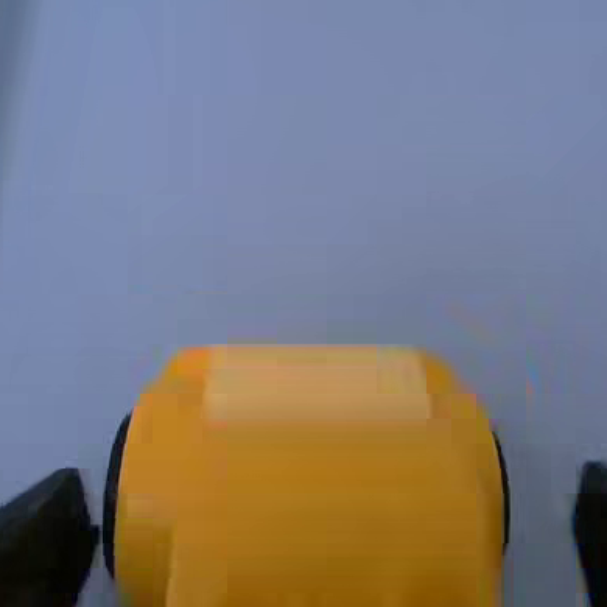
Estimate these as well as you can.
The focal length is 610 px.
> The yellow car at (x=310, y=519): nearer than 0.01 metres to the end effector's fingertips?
nope
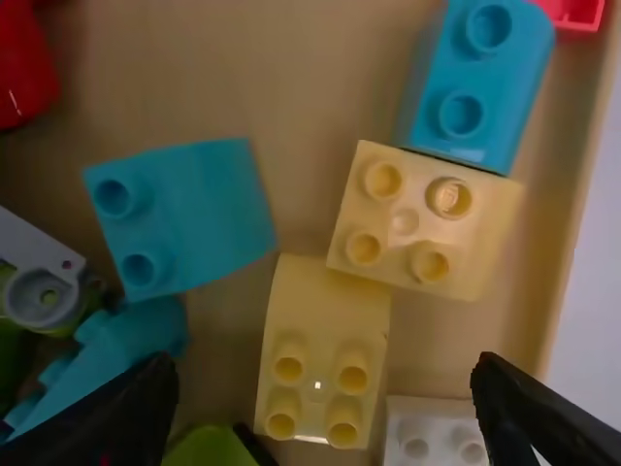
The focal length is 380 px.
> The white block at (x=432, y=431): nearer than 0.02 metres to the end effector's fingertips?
nope
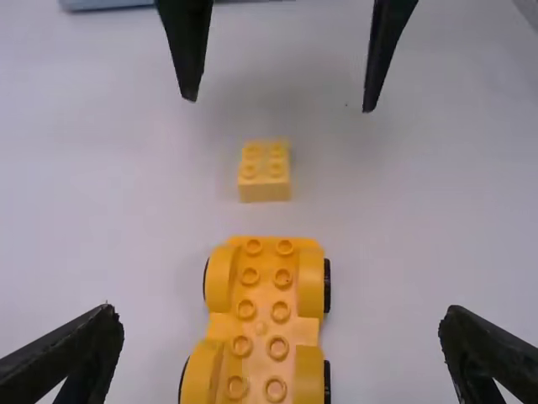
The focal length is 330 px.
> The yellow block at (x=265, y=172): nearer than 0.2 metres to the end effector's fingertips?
yep
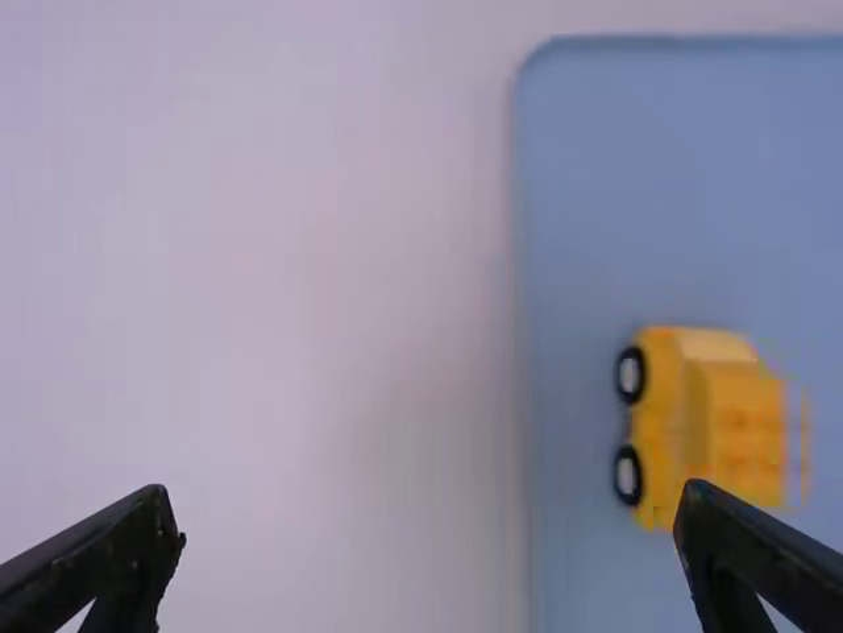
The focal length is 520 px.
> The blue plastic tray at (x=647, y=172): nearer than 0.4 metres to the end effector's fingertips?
yep
